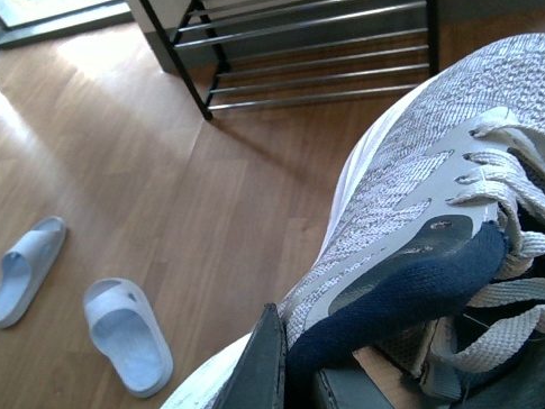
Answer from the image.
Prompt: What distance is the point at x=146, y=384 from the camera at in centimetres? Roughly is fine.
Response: 68 centimeters

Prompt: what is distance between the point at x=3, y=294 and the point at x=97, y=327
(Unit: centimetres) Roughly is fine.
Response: 28 centimeters

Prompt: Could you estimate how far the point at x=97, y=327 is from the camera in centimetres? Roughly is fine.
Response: 76 centimeters

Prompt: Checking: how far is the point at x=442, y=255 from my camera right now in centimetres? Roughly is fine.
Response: 8 centimeters

